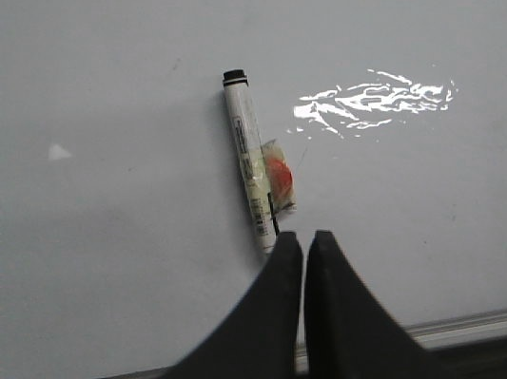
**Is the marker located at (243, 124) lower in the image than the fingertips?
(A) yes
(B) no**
B

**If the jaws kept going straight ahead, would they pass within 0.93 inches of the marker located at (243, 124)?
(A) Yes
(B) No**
B

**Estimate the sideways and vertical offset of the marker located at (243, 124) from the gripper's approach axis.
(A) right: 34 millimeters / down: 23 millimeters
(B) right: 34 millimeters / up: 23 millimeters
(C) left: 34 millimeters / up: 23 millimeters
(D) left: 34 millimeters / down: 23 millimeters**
D

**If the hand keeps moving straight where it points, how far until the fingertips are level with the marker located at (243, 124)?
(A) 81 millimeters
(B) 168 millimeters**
B

